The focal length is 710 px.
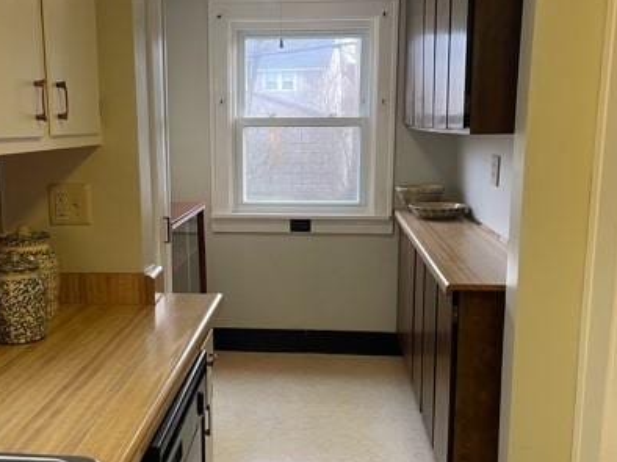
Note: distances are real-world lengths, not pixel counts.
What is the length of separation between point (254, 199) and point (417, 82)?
50.5 inches

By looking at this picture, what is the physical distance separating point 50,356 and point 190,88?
292 cm

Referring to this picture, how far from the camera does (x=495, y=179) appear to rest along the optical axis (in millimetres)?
3167

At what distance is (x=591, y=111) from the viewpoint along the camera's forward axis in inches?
76.0

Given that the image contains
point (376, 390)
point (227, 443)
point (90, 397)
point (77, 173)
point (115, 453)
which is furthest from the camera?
point (376, 390)

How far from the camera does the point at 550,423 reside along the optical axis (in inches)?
80.4

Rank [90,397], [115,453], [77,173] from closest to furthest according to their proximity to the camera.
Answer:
[115,453] < [90,397] < [77,173]

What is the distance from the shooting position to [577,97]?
1.93 m

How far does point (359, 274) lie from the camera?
432 centimetres

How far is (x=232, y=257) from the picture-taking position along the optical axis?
4.34m

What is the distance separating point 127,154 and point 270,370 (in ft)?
7.71

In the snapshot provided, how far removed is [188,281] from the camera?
3.86 metres

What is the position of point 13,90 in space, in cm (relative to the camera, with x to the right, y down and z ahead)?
(-57, -27, 134)

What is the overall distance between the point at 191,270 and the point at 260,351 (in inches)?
30.4

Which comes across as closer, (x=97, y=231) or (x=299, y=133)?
(x=97, y=231)

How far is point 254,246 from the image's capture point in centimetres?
433

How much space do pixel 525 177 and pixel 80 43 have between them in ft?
3.96

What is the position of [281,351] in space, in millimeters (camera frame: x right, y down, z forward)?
(-173, 753, 4385)

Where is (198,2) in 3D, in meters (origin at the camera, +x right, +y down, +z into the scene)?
(-0.65, -1.33, 4.16)

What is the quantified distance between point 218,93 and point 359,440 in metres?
2.19

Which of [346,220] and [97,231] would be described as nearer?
[97,231]

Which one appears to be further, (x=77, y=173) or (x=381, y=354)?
(x=381, y=354)

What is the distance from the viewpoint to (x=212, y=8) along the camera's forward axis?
4.15m
